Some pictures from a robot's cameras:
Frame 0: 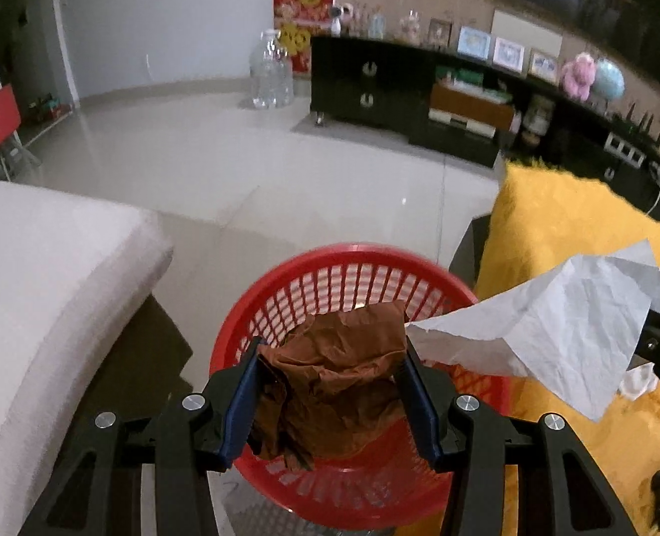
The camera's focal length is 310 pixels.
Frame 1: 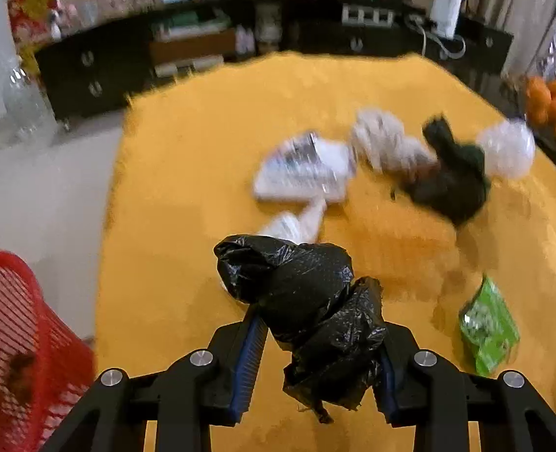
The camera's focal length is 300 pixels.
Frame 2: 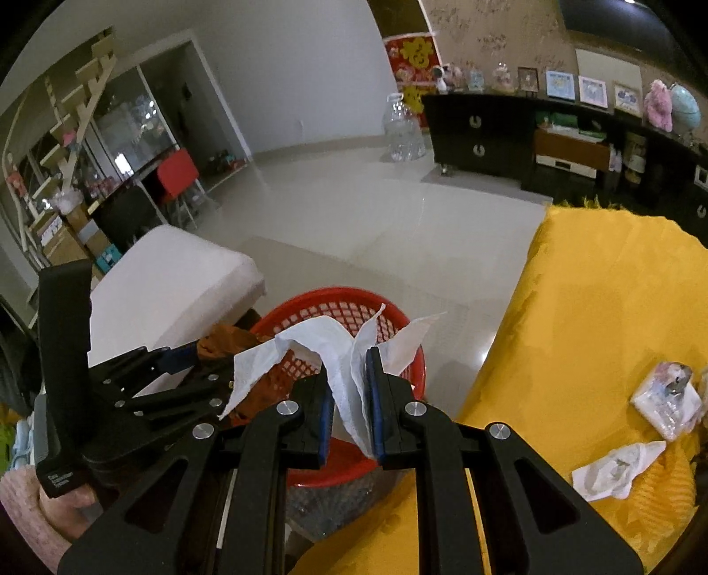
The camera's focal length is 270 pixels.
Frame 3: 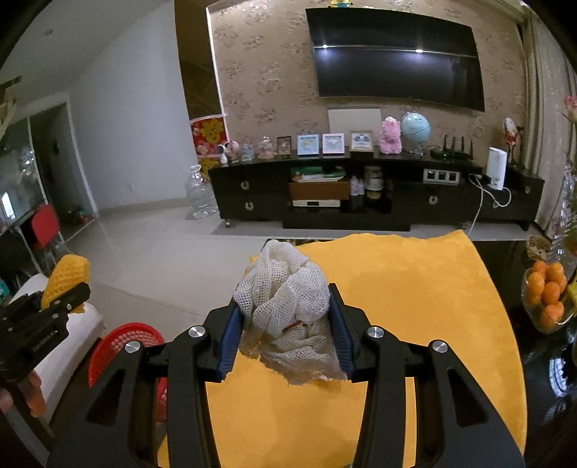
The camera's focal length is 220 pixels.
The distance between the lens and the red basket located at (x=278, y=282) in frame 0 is 232 mm.
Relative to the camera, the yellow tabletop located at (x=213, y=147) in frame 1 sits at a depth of 295 mm.
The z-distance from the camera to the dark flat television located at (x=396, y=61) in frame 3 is 930 mm.
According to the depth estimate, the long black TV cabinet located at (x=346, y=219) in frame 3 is 1260 mm from the camera.
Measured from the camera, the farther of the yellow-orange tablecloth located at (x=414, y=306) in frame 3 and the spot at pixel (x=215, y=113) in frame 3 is the spot at pixel (x=215, y=113) in frame 3.
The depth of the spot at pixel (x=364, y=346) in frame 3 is 70 mm.
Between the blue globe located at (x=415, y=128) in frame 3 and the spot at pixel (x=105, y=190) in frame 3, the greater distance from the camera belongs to the spot at pixel (x=105, y=190) in frame 3.
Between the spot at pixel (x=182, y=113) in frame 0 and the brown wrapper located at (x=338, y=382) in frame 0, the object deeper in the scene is the spot at pixel (x=182, y=113) in frame 0.
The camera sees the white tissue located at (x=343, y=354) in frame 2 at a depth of 114 mm.
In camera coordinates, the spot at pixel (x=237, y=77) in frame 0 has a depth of 1626 mm.
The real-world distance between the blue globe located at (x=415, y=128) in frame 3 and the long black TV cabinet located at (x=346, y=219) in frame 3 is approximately 684 mm.
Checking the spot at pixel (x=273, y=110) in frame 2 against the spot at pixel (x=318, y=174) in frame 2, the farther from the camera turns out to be the spot at pixel (x=273, y=110) in frame 2.
